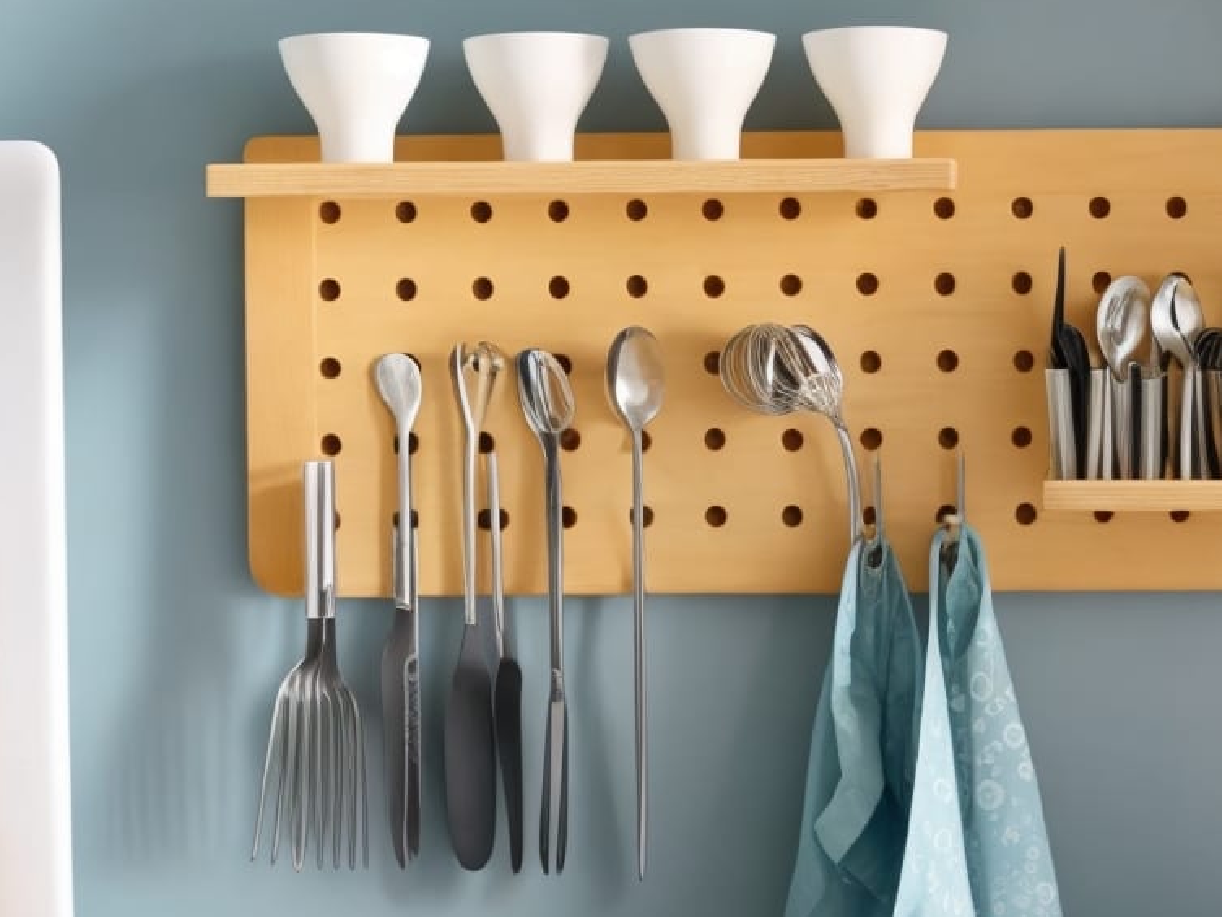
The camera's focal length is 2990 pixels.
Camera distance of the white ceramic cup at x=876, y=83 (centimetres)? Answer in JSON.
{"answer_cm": 165.5}

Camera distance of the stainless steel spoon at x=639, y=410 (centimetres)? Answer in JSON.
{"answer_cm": 175.0}

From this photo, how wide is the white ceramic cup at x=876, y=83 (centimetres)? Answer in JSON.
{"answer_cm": 7.4}

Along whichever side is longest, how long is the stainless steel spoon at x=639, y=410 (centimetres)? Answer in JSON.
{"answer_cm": 32.3}

